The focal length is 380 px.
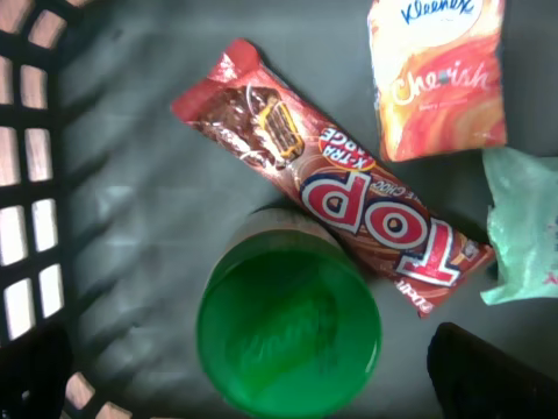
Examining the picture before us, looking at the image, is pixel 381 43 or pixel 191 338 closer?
pixel 381 43

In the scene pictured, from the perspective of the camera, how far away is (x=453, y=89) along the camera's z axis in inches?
7.18

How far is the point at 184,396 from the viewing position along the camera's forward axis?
223 millimetres

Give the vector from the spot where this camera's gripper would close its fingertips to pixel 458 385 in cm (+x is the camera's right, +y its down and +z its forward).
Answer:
(4.8, 0.5, -0.9)

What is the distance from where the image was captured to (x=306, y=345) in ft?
0.424

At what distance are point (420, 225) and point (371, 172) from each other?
3.6cm

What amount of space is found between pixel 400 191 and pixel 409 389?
11.6cm

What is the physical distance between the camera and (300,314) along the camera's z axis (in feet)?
0.420

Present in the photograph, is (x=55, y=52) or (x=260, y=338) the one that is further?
(x=55, y=52)

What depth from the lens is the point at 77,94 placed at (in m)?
0.195

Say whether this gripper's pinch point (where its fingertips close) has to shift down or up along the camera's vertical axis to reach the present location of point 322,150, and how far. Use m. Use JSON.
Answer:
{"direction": "up", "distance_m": 0.064}

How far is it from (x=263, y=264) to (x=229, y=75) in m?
0.112

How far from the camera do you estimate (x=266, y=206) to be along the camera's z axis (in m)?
0.212

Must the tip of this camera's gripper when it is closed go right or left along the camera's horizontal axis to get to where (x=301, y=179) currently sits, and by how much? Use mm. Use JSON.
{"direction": "right", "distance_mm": 20}

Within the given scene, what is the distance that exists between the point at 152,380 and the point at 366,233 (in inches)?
6.08

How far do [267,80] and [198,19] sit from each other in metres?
0.049

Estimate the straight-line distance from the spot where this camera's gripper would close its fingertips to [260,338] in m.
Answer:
0.035

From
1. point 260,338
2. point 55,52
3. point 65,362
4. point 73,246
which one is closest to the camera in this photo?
point 65,362

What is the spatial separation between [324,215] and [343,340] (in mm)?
78

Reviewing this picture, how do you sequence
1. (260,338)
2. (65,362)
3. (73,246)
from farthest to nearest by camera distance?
(73,246), (260,338), (65,362)

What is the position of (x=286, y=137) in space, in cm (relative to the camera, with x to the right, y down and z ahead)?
(0.3, -3.6, 19.3)

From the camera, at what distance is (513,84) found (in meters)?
0.205

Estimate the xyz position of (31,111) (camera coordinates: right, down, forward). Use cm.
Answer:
(-11.9, -4.7, 17.1)

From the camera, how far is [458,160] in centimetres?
20.8

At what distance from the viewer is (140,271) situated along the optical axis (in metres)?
0.216

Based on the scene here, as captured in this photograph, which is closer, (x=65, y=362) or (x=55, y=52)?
(x=65, y=362)

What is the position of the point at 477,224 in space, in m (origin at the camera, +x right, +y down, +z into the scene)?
(0.107, 0.008, 0.213)
